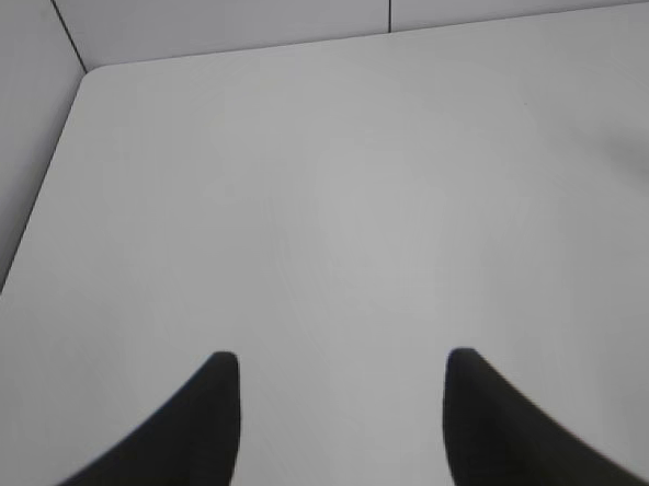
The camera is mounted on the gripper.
Operator: Which is nearest the camera out of point column 440, row 173 and point column 288, row 26?
Robot: Point column 440, row 173
Operator: What's the depth of point column 561, row 191 in this frame?
Robot: 0.480 m
Operator: please estimate depth for point column 473, row 12
Robot: 0.674 m
Operator: Which sits closer to the camera, point column 577, row 44 or point column 191, row 397, in this frame?
Robot: Point column 191, row 397
